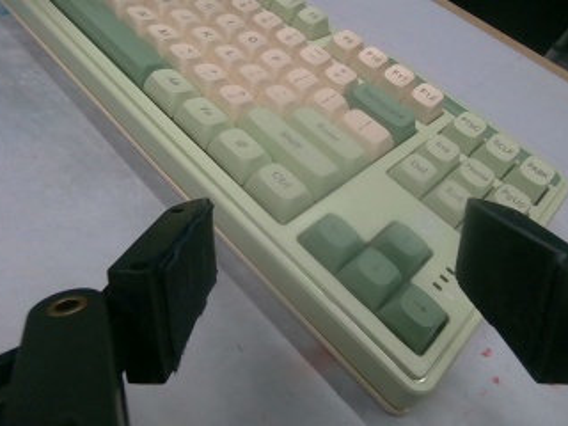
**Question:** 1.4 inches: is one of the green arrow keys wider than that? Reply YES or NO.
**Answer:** NO

